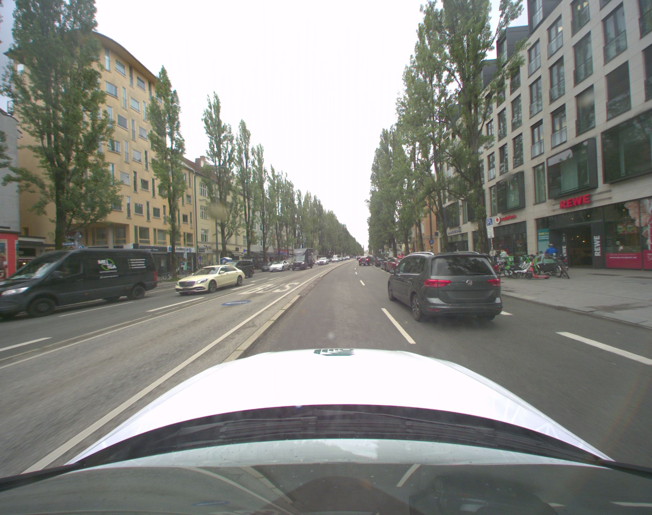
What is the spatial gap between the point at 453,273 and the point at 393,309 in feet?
7.98

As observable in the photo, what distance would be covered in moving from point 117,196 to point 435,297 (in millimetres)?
21007

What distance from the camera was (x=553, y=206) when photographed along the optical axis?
18.7 meters

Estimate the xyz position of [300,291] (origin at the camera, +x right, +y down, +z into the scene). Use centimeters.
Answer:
(-130, 152, 1058)

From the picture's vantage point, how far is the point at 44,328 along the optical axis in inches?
274

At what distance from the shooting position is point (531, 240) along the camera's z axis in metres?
20.9

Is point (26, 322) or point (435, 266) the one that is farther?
point (26, 322)

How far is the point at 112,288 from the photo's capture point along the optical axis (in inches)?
452

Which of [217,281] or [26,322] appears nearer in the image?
[26,322]

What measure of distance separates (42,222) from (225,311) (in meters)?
34.0

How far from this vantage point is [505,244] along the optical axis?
79.7 feet

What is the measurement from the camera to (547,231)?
63.9ft

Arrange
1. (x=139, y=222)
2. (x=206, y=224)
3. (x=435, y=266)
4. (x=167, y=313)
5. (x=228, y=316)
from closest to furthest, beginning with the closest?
(x=435, y=266)
(x=228, y=316)
(x=167, y=313)
(x=139, y=222)
(x=206, y=224)

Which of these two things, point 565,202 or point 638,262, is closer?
point 638,262

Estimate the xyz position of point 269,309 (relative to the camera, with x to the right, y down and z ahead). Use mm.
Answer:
(-1735, 1498, 6901)

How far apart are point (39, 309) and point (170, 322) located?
737cm

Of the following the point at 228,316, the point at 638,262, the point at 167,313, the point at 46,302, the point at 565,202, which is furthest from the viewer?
the point at 565,202

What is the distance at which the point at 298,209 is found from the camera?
70.4 meters

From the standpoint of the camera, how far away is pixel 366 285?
13.0 meters

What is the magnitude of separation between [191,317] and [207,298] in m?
5.30

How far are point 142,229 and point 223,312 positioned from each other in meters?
31.1

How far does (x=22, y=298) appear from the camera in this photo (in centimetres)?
867

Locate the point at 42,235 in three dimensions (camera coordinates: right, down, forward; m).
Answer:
(-30.67, -2.17, 25.97)
